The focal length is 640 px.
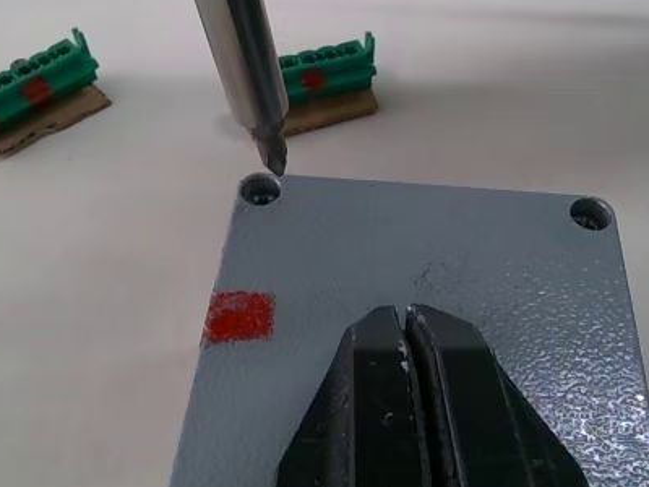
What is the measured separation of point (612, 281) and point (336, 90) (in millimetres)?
124

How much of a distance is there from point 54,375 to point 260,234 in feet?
0.244

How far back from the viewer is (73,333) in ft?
0.535

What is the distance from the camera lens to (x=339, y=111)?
0.211 m

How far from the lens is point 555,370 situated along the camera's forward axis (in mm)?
100

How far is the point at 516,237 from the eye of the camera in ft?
0.383

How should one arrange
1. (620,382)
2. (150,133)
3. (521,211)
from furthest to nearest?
(150,133) > (521,211) > (620,382)

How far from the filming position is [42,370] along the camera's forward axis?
6.16 inches

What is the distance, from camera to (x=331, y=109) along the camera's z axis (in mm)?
211

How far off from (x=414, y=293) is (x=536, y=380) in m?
0.025

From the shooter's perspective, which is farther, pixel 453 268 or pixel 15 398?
pixel 15 398

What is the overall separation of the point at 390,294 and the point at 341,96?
0.119m

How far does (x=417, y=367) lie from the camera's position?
89 millimetres

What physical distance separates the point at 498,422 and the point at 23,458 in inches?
4.67

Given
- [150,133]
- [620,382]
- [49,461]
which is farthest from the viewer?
[150,133]

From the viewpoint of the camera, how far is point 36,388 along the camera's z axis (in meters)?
0.153

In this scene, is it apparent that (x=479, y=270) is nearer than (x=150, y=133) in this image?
Yes

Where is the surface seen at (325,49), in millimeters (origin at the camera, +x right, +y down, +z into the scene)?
(0, -62, 208)

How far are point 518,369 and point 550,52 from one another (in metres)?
0.165

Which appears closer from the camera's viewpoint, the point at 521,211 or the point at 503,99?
the point at 521,211

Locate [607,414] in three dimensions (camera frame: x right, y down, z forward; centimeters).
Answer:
(4.4, 2.6, 9.5)

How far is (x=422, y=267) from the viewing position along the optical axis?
0.372 feet

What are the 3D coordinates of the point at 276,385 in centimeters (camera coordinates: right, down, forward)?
(-0.8, 2.3, 10.0)
